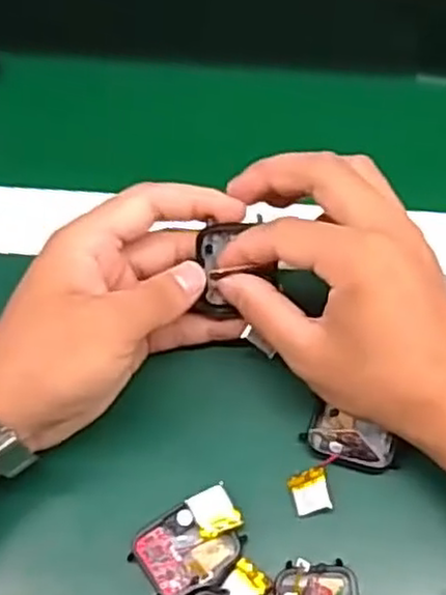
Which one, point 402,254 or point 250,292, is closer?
point 402,254

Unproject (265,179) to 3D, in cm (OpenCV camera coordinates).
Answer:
(2.0, -5.0, 33.5)

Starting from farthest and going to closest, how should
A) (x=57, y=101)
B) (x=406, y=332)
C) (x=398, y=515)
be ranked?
(x=57, y=101), (x=398, y=515), (x=406, y=332)

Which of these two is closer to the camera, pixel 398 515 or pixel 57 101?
pixel 398 515

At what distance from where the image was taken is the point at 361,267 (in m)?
0.285

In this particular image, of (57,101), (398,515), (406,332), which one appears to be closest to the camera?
(406,332)

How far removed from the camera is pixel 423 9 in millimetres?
1060

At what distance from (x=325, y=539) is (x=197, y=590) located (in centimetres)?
6.4

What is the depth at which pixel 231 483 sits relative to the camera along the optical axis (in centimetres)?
34.4

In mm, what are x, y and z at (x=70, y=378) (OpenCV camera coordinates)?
(-62, 34, 303)

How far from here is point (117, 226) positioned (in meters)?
0.330

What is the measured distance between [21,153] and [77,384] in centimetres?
24.0

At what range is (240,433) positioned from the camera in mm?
354

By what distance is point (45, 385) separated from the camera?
302 mm

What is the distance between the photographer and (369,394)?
29.5 centimetres

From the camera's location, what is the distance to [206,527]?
0.315 m

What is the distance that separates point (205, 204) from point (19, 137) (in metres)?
0.202

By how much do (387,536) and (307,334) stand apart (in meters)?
0.104

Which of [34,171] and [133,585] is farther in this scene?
[34,171]

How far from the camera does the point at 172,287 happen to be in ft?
1.091

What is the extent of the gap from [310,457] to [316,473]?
13 millimetres

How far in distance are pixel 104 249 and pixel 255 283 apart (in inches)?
2.63

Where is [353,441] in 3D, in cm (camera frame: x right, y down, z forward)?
(5.9, 6.5, 31.7)
